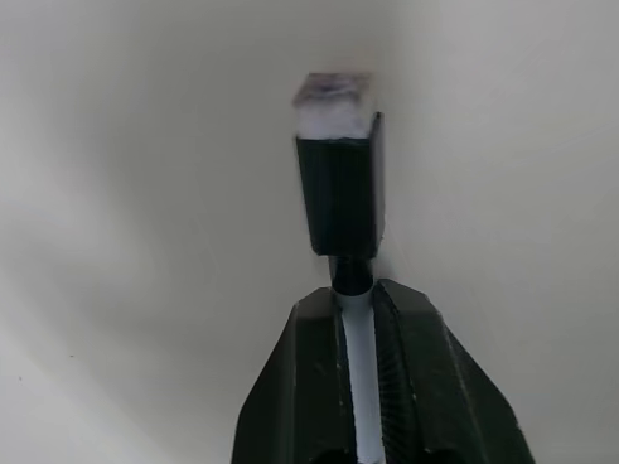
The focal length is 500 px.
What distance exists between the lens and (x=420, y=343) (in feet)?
0.239

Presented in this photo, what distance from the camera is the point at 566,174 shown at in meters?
0.078

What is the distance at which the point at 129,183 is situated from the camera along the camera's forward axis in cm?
10.2

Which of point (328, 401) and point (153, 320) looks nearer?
point (328, 401)

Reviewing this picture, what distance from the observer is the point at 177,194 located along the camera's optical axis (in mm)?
100

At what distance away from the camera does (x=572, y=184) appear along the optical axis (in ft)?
0.260

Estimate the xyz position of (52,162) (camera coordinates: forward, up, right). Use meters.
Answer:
(0.105, 0.015, -0.054)

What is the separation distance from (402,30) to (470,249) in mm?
40

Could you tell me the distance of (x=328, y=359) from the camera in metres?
0.071

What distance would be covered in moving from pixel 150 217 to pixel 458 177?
63 mm

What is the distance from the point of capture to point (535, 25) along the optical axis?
0.224 ft

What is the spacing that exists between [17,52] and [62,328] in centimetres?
8.1

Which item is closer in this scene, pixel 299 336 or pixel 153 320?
pixel 299 336

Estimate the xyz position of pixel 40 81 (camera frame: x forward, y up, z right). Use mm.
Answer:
(94, 28, -51)

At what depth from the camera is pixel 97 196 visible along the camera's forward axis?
0.351ft

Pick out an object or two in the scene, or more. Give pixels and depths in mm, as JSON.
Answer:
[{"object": "white black-capped marker", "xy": [343, 193], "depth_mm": 78}]

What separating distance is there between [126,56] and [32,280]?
0.250ft
